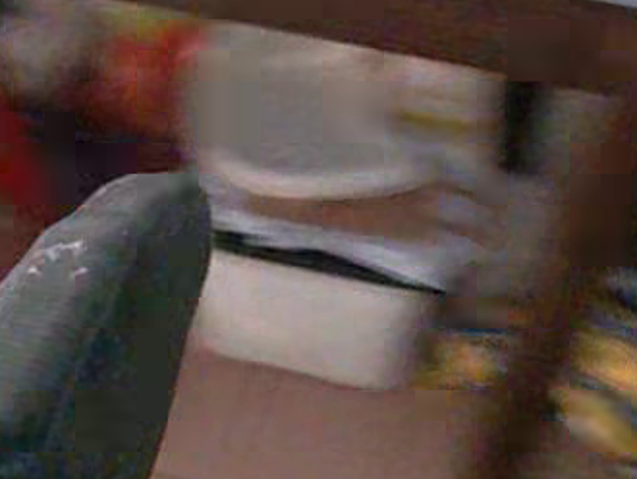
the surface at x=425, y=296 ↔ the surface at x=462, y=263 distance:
0.063 meters.
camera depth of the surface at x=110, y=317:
0.071 meters.
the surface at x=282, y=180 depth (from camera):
0.991 meters.
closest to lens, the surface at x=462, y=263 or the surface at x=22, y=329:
The surface at x=22, y=329.
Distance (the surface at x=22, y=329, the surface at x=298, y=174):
0.943 meters.
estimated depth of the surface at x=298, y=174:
1.006 meters.
